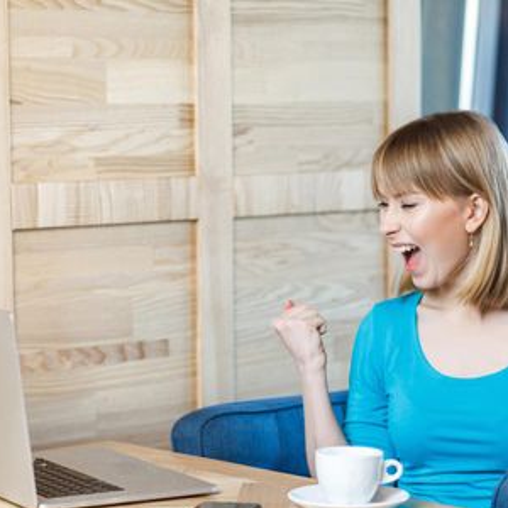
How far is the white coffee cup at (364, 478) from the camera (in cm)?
242.5
